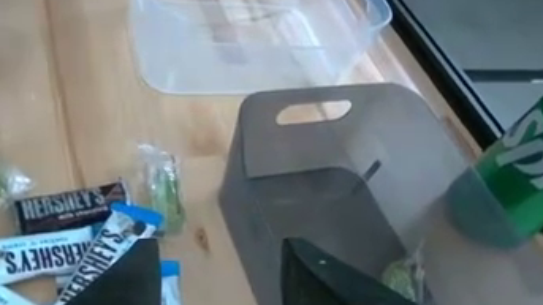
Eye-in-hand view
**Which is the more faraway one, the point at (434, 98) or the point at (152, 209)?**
The farther one is the point at (434, 98).

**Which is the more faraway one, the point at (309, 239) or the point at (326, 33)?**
The farther one is the point at (326, 33).

